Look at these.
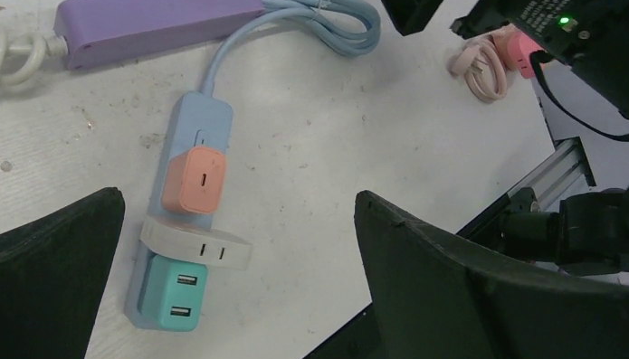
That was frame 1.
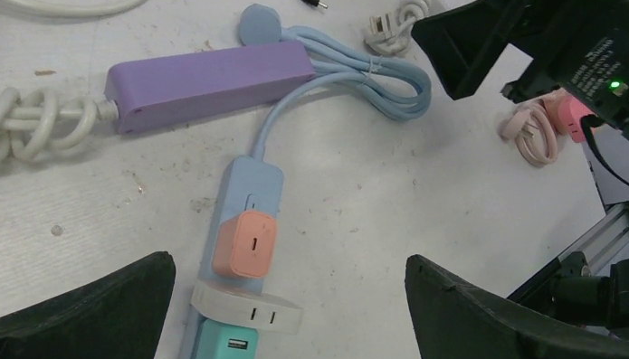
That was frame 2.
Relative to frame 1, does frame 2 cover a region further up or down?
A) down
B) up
B) up
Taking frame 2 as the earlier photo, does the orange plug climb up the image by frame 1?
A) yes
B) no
A) yes
